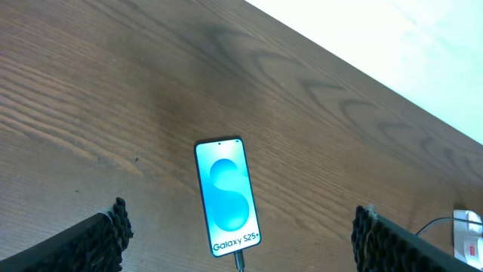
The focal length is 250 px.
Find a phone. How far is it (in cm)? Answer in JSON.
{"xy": [222, 165], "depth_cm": 35.4}
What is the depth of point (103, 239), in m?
0.084
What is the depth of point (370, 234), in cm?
8.9
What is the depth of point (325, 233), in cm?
40.8
